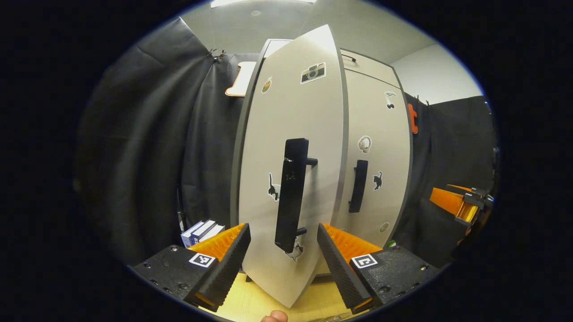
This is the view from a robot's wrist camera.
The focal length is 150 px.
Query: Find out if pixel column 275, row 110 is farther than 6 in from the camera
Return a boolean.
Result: True
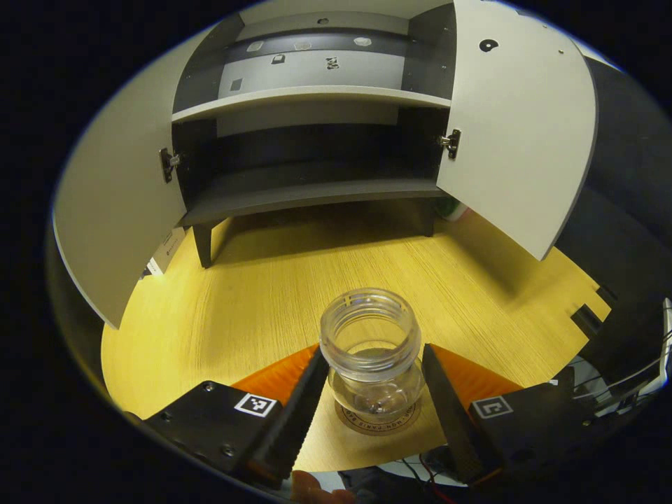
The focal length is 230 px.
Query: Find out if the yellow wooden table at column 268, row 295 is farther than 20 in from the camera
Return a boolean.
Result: False
